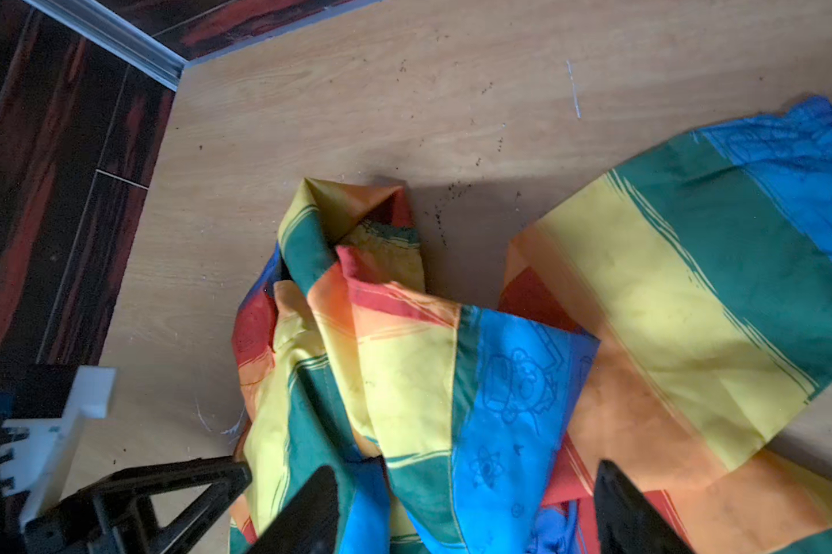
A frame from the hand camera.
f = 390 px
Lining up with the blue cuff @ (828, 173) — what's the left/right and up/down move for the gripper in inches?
8.2 right, then 1.4 up
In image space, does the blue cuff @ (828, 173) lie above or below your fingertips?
above
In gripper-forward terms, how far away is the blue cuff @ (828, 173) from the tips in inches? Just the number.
6.0
